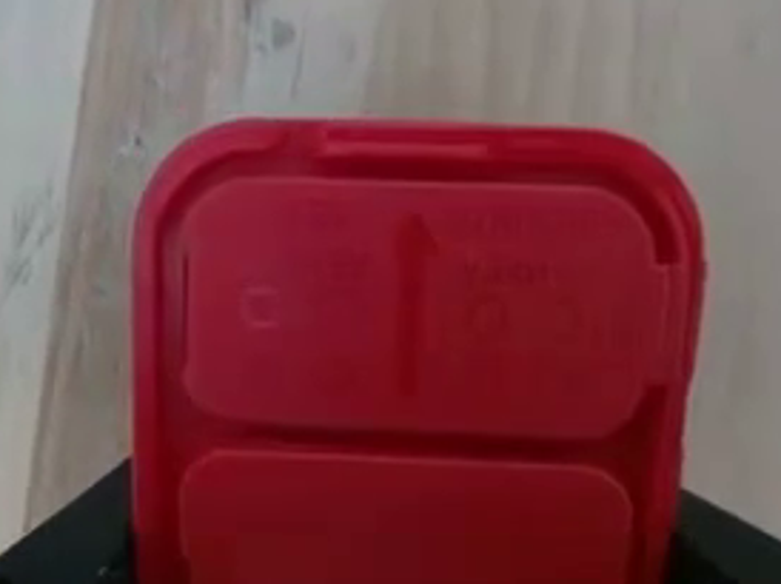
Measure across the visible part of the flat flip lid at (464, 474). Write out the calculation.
Physical span ≈ 4.6 cm
Endpoints: (132, 474), (679, 474)
Span in the image = 679 - 132 = 547 px
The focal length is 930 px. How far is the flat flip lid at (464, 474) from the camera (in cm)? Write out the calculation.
Distance = focal length × physical span / span in the image = 930 × 4.6 / 547 = 7.8 cm
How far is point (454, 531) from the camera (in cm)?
7.7
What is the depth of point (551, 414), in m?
0.07
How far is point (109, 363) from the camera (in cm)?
15.9
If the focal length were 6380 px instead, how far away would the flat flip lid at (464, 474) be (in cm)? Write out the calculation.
Distance = focal length × physical span / span in the image = 6380 × 4.6 / 547 = 53.7 cm
